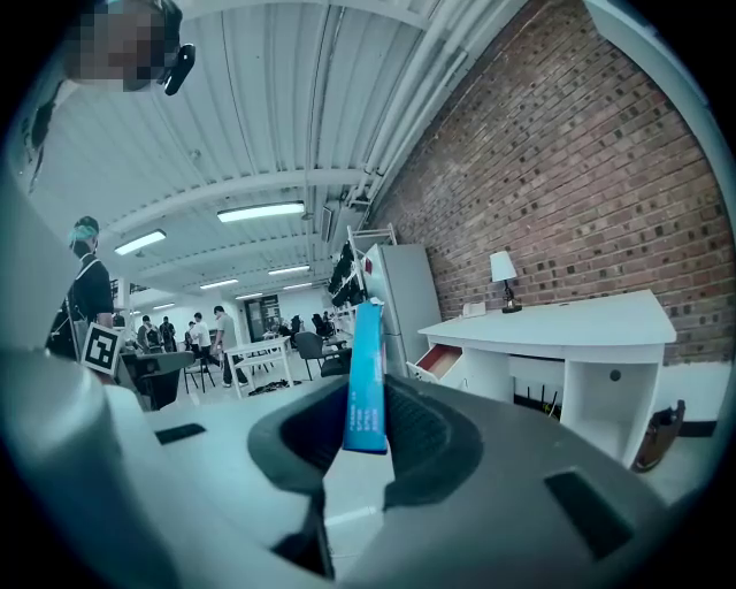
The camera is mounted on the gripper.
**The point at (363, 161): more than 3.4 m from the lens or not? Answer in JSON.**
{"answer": false}

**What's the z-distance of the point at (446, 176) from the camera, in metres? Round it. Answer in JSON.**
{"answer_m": 1.3}

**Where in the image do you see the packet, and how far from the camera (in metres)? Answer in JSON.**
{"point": [366, 374], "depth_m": 0.1}

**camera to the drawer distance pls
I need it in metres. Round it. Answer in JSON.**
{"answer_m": 1.1}

